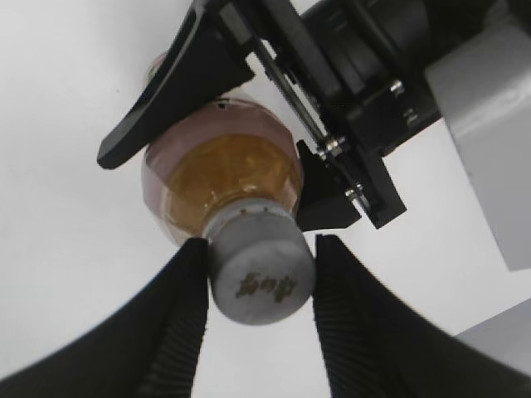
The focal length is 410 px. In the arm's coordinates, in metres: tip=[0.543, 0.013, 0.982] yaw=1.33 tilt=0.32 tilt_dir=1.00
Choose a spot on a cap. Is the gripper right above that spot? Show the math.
Cap: at (265, 279)
Where the gripper would land: (263, 269)
Offset right in the image ≈ -0.003 m
Offset up in the image ≈ 0.008 m, after correcting for the viewing angle (in raw pixels, the point is below the landing spot)
Image right, in the arm's axes = (cos(yaw), sin(yaw)) = (cos(1.33), sin(1.33)) = (0.238, 0.971)
Image up, in the arm's axes = (-sin(yaw), cos(yaw)) = (-0.971, 0.238)
Move = offset right * image right + offset up * image up = -0.003 * (0.238, 0.971) + 0.008 * (-0.971, 0.238) = (-0.008, -0.001) m
Goal = tip + move = (0.543, 0.013) + (-0.008, -0.001) = (0.535, 0.012) m
Distance to move = sqrt((-0.008)^2 + (-0.001)^2) = 0.008 m
Lined up (within 0.02 m)? 0.008 < 0.02, so yes
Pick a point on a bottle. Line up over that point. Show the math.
Bottle: at (225, 178)
Where the gripper would land: (263, 269)
Offset right in the image ≈ -0.004 m
Offset up in the image ≈ 0.017 m
Image right, in the arm's axes = (cos(yaw), sin(yaw)) = (cos(1.33), sin(1.33)) = (0.238, 0.971)
Image up, in the arm's axes = (-sin(yaw), cos(yaw)) = (-0.971, 0.238)
Move = offset right * image right + offset up * image up = -0.004 * (0.238, 0.971) + 0.017 * (-0.971, 0.238) = (-0.017, 0.000) m
Goal = tip + move = (0.543, 0.013) + (-0.017, 0.000) = (0.526, 0.013) m
Distance to move = sqrt((-0.017)^2 + 0.000^2) = 0.017 m
Lined up already (within 0.02 m)? 0.017 < 0.02, so yes
